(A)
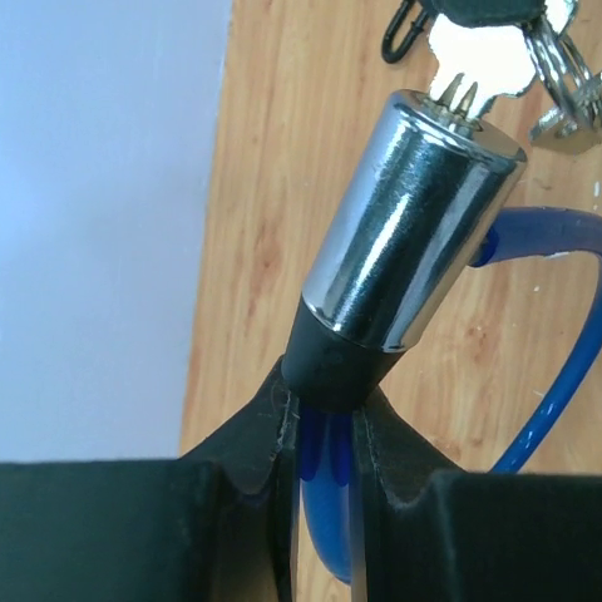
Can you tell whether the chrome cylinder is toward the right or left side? Right.
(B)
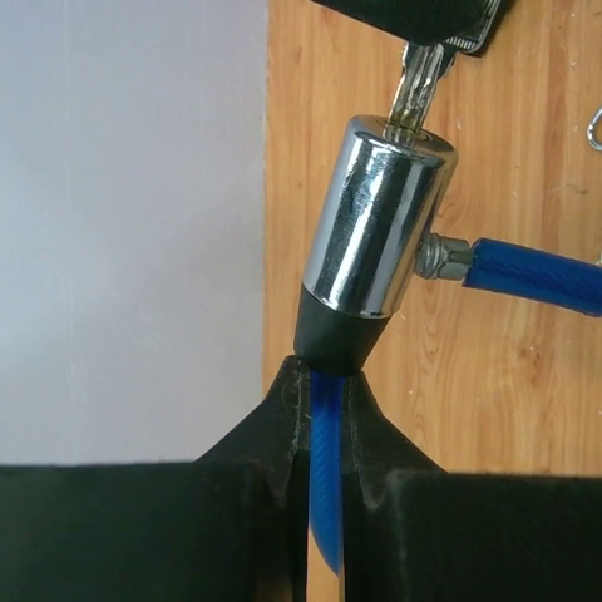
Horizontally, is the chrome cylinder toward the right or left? Right.
